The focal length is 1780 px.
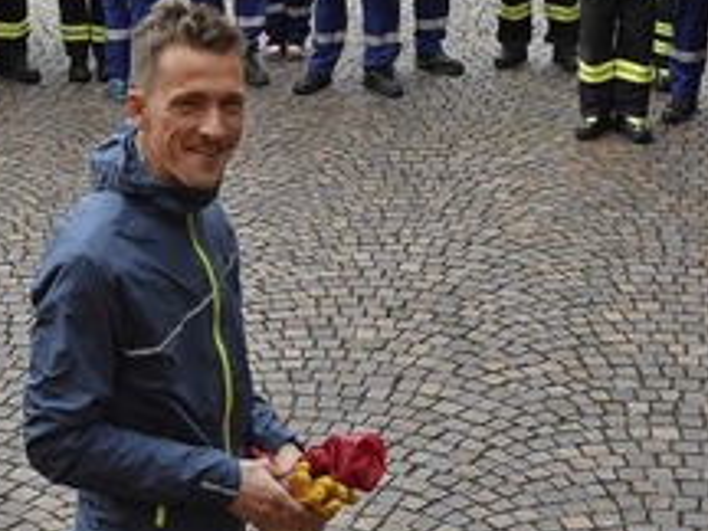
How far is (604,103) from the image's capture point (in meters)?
9.86

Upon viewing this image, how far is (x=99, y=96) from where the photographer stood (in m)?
10.6

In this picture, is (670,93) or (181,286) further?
(670,93)

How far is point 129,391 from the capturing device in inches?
131

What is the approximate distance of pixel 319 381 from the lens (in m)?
6.76

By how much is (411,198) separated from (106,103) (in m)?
2.44

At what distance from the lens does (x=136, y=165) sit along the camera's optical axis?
3284mm

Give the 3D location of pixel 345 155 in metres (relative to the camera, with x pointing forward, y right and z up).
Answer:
(9.48, -0.05, 0.59)

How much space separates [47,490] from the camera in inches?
233

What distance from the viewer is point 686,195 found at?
900 cm

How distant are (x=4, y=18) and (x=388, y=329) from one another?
4498mm

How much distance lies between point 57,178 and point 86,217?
589 centimetres

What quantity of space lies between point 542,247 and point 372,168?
1.37 m

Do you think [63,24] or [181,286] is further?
[63,24]

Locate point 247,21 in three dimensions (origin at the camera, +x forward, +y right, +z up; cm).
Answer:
(1089, -66, 150)

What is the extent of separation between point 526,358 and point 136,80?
3.92 meters

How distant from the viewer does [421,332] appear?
722 cm

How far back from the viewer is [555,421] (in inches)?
255

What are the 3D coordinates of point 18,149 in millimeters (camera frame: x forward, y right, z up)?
(9526, -1814, 626)

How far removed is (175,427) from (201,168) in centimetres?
51
